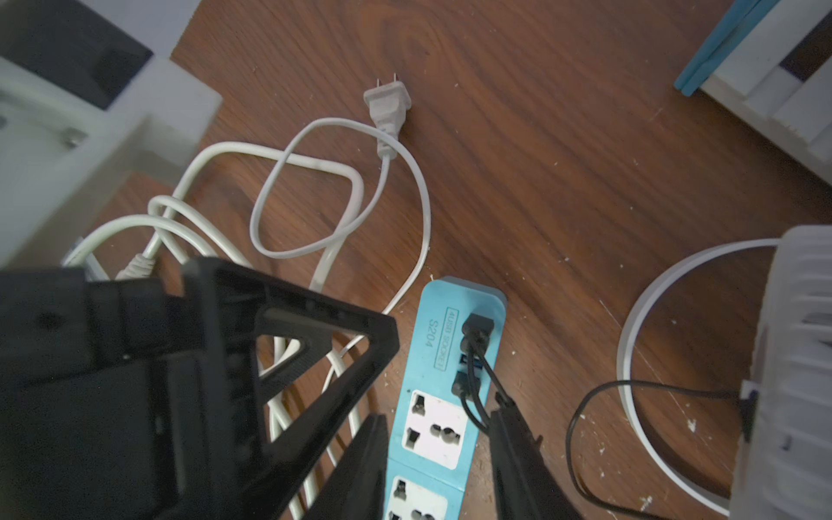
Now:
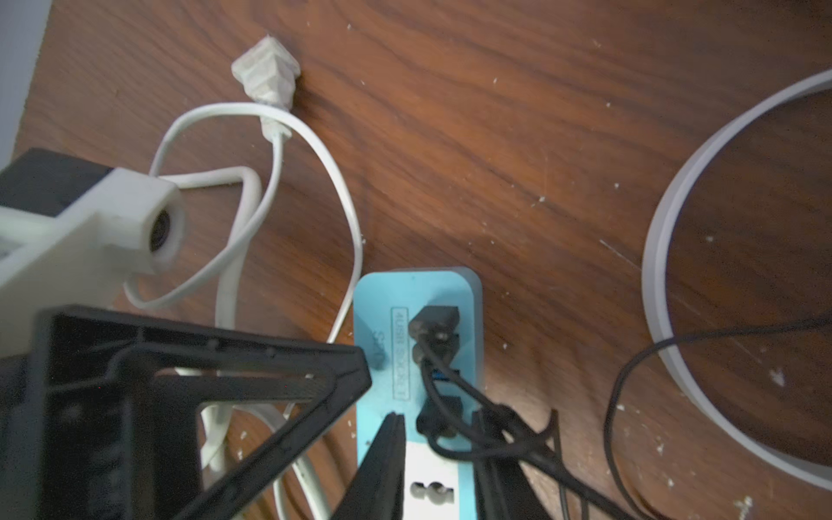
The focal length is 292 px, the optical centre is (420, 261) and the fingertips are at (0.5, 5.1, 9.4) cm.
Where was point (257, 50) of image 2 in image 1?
[387, 88]
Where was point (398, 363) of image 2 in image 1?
[442, 345]
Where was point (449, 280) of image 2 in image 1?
[491, 300]
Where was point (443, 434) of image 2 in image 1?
[468, 399]
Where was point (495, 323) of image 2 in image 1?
[510, 334]
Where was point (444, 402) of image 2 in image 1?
[474, 381]
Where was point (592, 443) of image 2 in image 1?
[556, 435]
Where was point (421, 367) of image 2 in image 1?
[466, 354]
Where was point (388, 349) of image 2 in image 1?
[438, 333]
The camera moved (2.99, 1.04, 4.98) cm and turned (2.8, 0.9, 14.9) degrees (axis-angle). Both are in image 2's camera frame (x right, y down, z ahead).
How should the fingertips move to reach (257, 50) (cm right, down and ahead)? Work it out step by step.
In image 1: (387, 88)
Lens distortion: small
Without the rotation = (387, 88) rotated by (-2.8, -0.9, -14.9) degrees = (343, 121)
Parallax in x = 343 − 257 = 86 px
Pixels from centre = 343 − 420 = -77 px
Depth = (focal length × move right − pixels from centre × move ahead) / parallax = (292 × 2.99 − (-77) × 4.98) / 86 = (873.08 − (-383.46)) / 86 = 1256.54 / 86 = 14.6 cm
Right of the camera ≈ -8.2 cm
Down from the camera ≈ -9.8 cm
From the fingertips = (right, down, depth) − fingertips = (-8.2, -9.8, 14.6) − (0.5, 5.1, 9.4) = (-8.7, -14.9, 5.2) cm
Between the fingers? no
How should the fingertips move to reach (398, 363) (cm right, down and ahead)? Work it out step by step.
In image 1: (442, 345)
Lens distortion: small
Without the rotation = (442, 345) rotated by (-2.8, -0.9, -14.9) degrees = (461, 352)
Parallax in x = 461 − 398 = 63 px
Pixels from centre = 461 − 420 = 41 px
Depth = (focal length × move right − pixels from centre × move ahead) / parallax = (292 × 2.99 − 41 × 4.98) / 63 = (873.08 − 204.18) / 63 = 668.9 / 63 = 10.6 cm
Right of the camera ≈ -0.8 cm
Down from the camera ≈ 3.5 cm
From the fingertips = (right, down, depth) − fingertips = (-0.8, 3.5, 10.6) − (0.5, 5.1, 9.4) = (-1.3, -1.6, 1.2) cm
Between the fingers? no
